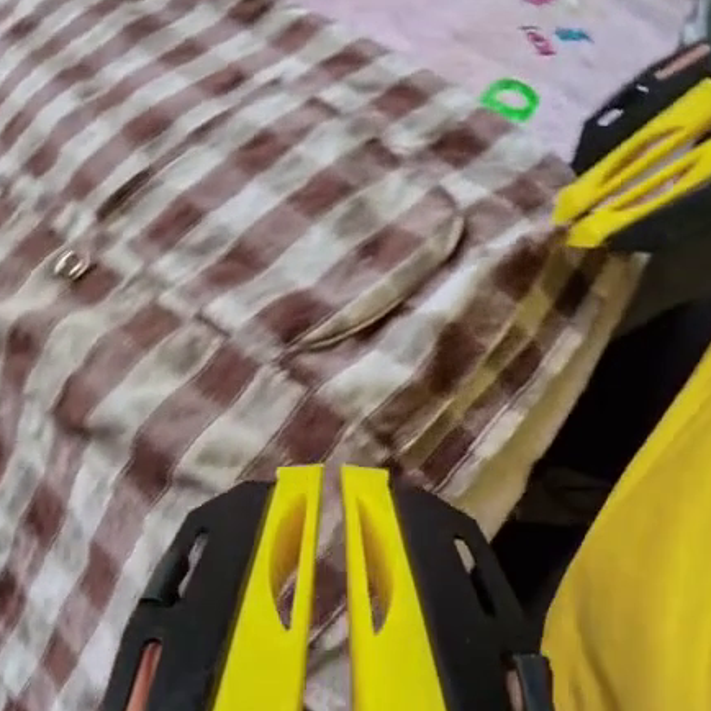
point (221, 280) distance to camera (mm): 314
camera range to point (320, 280) (mm): 318
estimated 3D distance, point (221, 280) to point (431, 371) (mm): 154
direct distance point (508, 208)–point (310, 346) (mm): 194
camera range to point (313, 382) (mm): 291
farther target (point (140, 567), point (431, 371)): point (431, 371)
est. distance point (140, 567) to point (320, 280) (mm): 222
